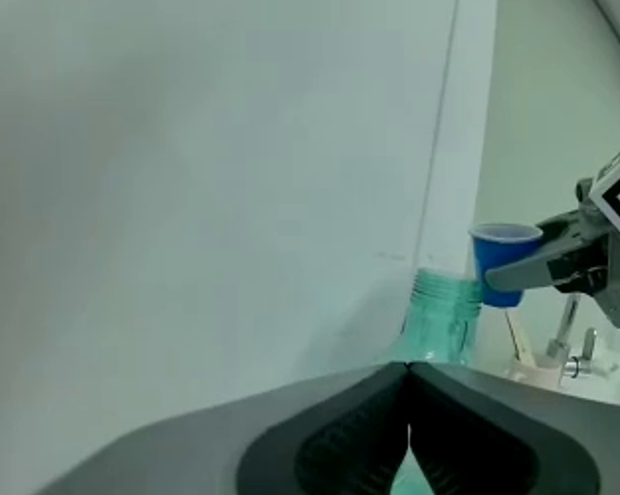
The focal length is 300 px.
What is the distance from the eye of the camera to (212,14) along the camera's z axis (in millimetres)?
259

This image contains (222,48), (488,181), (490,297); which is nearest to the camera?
(490,297)

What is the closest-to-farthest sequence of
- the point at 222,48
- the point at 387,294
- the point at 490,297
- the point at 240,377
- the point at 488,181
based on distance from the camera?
the point at 490,297 → the point at 222,48 → the point at 240,377 → the point at 387,294 → the point at 488,181

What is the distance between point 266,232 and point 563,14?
4.503 feet

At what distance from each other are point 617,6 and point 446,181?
6.564 feet

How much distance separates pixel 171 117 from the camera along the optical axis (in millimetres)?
266

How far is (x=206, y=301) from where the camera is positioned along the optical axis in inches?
11.56

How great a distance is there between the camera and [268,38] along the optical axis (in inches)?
10.96

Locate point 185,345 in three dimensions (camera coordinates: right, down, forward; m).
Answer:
(-0.122, 0.093, 0.291)

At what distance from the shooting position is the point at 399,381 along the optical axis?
96 millimetres

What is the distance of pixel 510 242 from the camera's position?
22.4cm

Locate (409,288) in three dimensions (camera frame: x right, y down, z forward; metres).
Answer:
(0.122, 0.053, 0.361)

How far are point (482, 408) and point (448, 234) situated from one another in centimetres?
33.9

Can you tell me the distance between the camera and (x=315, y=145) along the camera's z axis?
309mm

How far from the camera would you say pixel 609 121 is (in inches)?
33.25

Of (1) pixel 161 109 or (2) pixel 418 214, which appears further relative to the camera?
(2) pixel 418 214

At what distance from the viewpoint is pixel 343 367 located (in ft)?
1.13

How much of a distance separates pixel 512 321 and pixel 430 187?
0.864ft

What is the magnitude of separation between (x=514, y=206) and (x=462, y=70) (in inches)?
15.88

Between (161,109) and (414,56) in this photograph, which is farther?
(414,56)

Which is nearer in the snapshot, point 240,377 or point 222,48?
point 222,48

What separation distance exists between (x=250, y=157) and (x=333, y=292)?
0.540ft

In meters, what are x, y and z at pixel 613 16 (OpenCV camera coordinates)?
(1.668, -1.377, 0.841)
